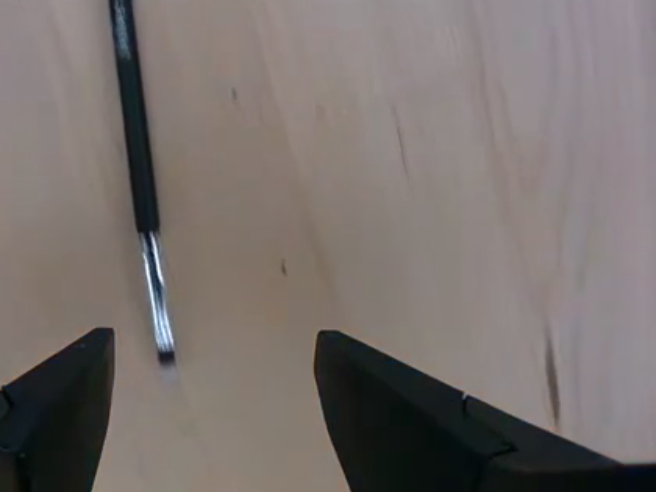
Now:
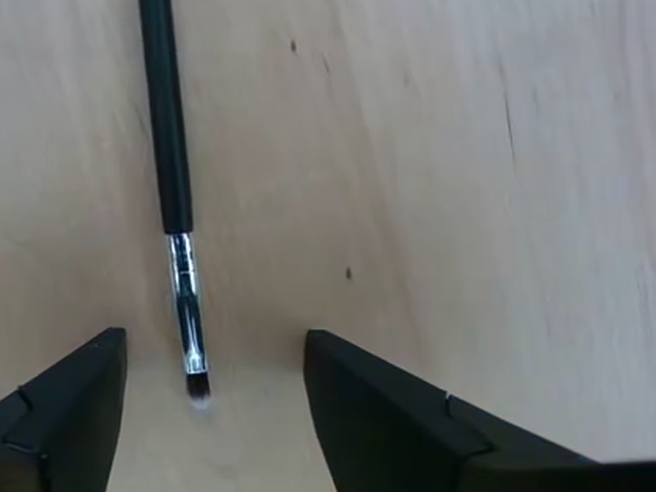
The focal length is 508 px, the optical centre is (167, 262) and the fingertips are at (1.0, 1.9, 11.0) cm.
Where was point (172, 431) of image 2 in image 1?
[148, 399]
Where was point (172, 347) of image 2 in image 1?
[145, 323]
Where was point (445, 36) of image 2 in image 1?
[349, 83]
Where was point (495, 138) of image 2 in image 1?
[391, 159]
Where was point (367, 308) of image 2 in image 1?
[298, 293]
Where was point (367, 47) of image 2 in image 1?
[290, 92]
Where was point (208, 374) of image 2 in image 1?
[175, 351]
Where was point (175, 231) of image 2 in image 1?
[145, 230]
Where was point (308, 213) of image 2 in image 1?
[248, 217]
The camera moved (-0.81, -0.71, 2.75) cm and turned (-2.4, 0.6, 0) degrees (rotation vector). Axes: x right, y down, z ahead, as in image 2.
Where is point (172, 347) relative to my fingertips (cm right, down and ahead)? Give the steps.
Same point in image 1: (145, 323)
Lens distortion: small
With the camera's turn undone = (145, 323) rotated by (2.4, -0.6, 0) degrees = (140, 302)
Shift in y = 302 - 347 = -45 px
Pixels from centre = 302 - 262 = 40 px
Depth = (focal length * move down - pixels from centre * move ahead) / shift = (508 * (-0.71) - 40 * 2.75) / (-45) = (-360.68 - 110) / (-45) = -470.68 / (-45) = 10.5 cm
Right of the camera = (x - centre x) * depth / focal length = (172 - 167) * 10.5 / 508 = 0.1 cm
Down from the camera = (y - centre y) * depth / focal length = (347 - 262) * 10.5 / 508 = 1.8 cm
From the fingertips = (right, down, depth) - fingertips = (0.1, 1.8, 10.5) - (1.0, 1.9, 11.0) = (-0.9, -0.1, -0.5) cm
Between the fingers? yes
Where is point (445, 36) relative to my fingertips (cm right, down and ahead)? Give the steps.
Same point in image 1: (349, 83)
Lens distortion: small
With the camera's turn undone = (349, 83) rotated by (2.4, -0.6, 0) degrees = (346, 59)
Shift in x = 346 - 445 = -99 px
Pixels from centre = 346 - 167 = 179 px
Depth = (focal length * move right - pixels from centre * move ahead) / shift = (508 * (-0.81) - 179 * 2.75) / (-99) = (-411.48 - 492.25) / (-99) = -903.73 / (-99) = 9.1 cm
Right of the camera = (x - centre x) * depth / focal length = (445 - 167) * 9.1 / 508 = 5.0 cm
Down from the camera = (y - centre y) * depth / focal length = (36 - 262) * 9.1 / 508 = -4.0 cm
From the fingertips = (right, down, depth) - fingertips = (5.0, -4.0, 9.1) - (1.0, 1.9, 11.0) = (4.0, -5.9, -1.9) cm
Between the fingers? no
